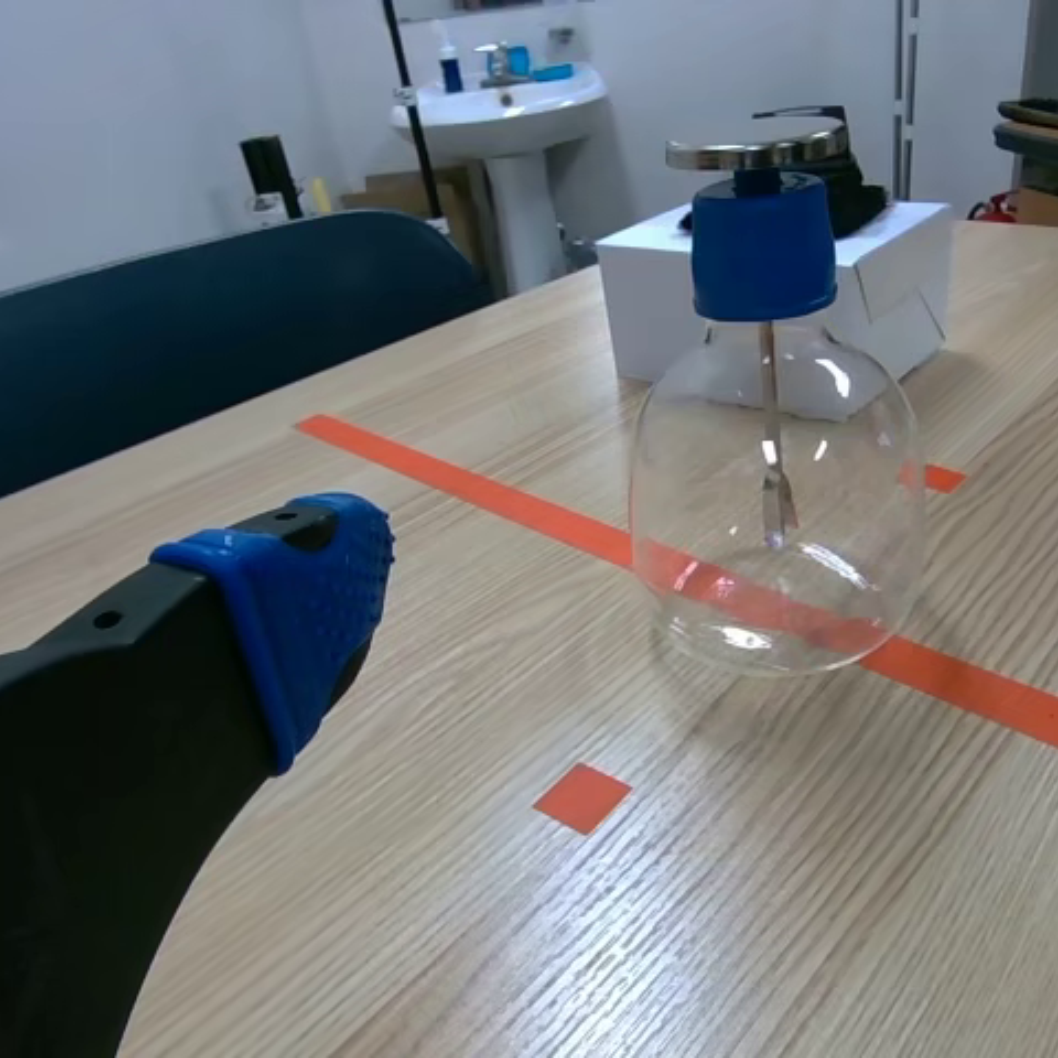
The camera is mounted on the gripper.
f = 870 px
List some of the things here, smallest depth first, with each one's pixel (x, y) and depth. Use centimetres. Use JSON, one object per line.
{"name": "clear glass flask", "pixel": [776, 488], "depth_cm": 22.2}
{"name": "white cardboard box", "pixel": [893, 274], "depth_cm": 41.6}
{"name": "white pedestal sink", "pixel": [512, 128], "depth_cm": 210.5}
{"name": "blue soap bottle", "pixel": [448, 56], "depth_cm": 223.8}
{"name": "brown cardboard box", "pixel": [400, 190], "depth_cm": 236.1}

